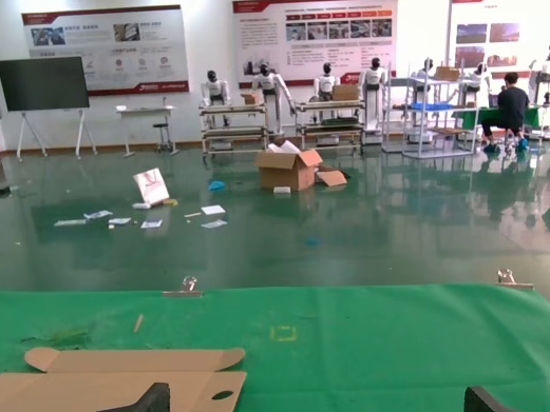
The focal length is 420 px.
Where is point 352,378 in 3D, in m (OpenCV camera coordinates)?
(0.097, 0.219, 0.510)

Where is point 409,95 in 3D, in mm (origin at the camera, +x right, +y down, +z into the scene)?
(2107, -1739, 6447)

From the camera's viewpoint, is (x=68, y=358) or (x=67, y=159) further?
(x=67, y=159)

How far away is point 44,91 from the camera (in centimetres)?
671.8

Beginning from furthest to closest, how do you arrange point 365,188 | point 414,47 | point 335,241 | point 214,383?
1. point 414,47
2. point 365,188
3. point 335,241
4. point 214,383

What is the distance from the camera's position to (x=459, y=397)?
464 millimetres

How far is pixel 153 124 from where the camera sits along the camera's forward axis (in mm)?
7014

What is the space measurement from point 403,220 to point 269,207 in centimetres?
132.2

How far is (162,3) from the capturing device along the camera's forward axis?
6.474 meters

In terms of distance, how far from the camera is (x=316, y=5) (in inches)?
254.66

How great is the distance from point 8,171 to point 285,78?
170.48 inches

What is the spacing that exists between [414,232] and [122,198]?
302.8 centimetres

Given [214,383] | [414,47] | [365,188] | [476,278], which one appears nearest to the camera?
[214,383]

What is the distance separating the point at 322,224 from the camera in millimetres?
3665

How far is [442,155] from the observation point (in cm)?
619.1

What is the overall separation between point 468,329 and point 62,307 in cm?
67.9

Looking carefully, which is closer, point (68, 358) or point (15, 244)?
point (68, 358)

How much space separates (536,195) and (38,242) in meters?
4.818

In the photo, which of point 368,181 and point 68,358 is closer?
point 68,358

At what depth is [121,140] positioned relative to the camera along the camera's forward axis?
7112mm

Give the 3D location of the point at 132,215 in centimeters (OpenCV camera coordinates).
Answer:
(-135.2, 9.3, 398.9)

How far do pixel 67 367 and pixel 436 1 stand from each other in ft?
23.714

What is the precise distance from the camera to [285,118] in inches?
276.30
